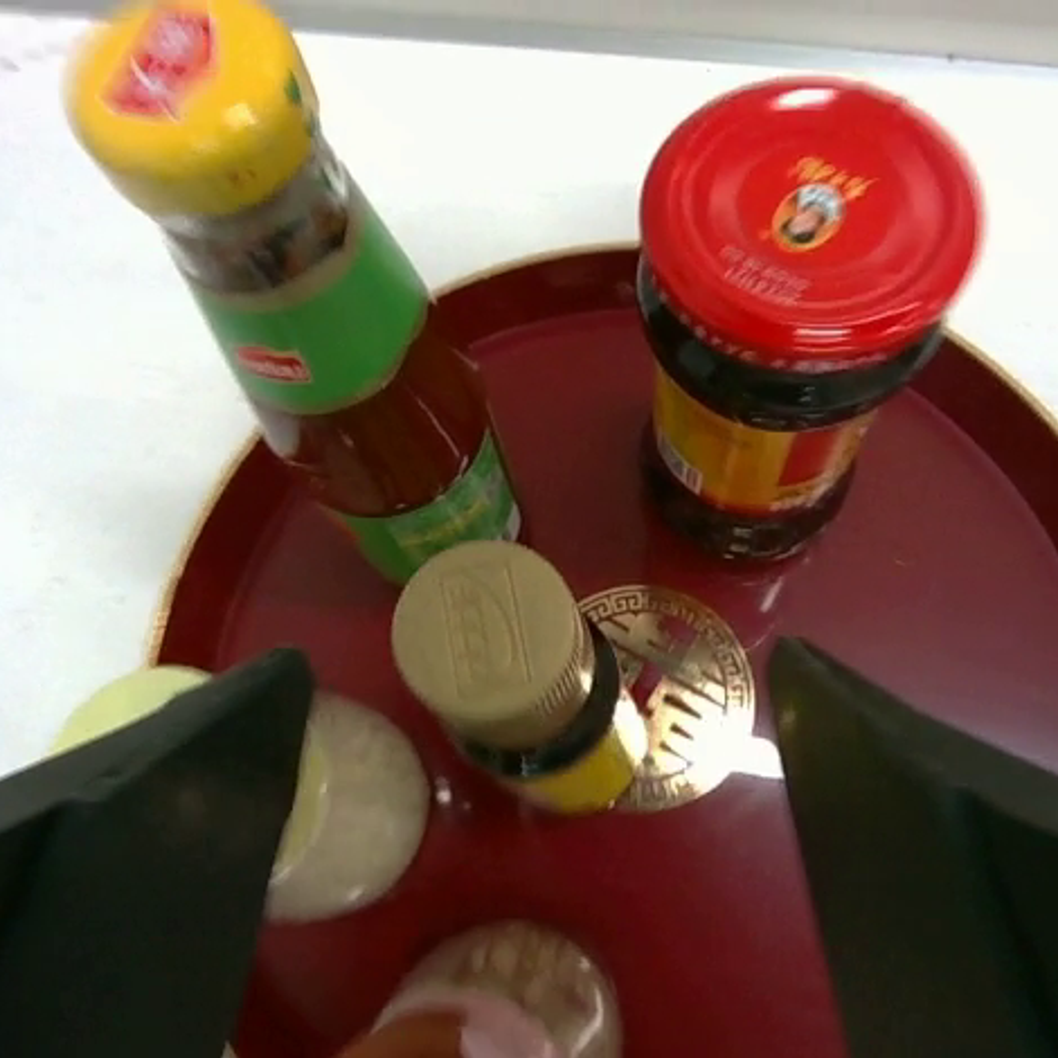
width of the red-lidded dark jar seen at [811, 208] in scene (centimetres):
6.0
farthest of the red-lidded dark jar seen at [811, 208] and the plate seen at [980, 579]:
plate
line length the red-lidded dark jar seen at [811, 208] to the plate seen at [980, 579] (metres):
0.158
